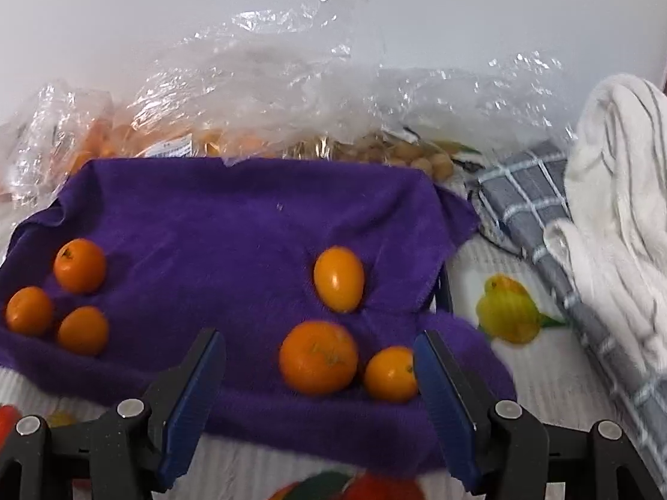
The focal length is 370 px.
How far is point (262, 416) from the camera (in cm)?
15.7
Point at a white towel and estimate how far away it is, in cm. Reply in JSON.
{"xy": [635, 204], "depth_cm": 18.6}
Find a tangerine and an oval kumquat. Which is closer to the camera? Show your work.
Tangerine: at (319, 356), depth ≈ 18.0 cm
Oval kumquat: at (338, 277), depth ≈ 22.2 cm
Depths: 18.0 < 22.2
Closer: tangerine
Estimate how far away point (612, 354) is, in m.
0.173
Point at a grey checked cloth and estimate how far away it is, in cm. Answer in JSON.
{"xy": [616, 365], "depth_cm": 16.9}
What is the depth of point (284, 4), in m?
0.324
